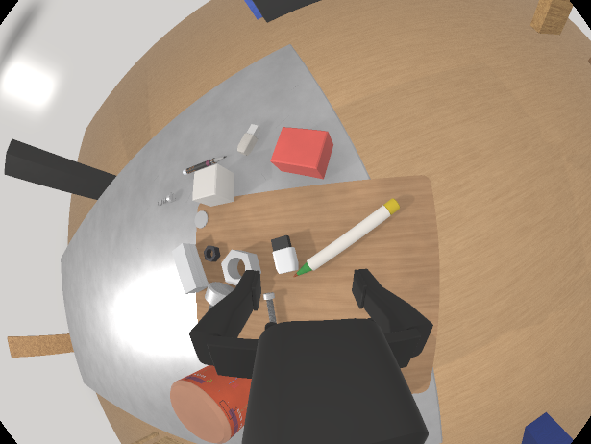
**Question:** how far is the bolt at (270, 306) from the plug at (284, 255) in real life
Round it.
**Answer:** 0.06 m.

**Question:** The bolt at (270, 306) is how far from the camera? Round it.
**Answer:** 0.23 m.

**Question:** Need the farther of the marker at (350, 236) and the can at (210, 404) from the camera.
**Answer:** The marker.

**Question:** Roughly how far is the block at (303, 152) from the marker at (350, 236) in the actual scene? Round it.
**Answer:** 0.10 m.

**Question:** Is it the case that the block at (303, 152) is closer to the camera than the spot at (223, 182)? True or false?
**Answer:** True.

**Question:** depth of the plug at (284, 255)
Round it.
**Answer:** 0.22 m.

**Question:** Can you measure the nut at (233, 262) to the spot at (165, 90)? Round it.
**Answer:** 2.48 m.

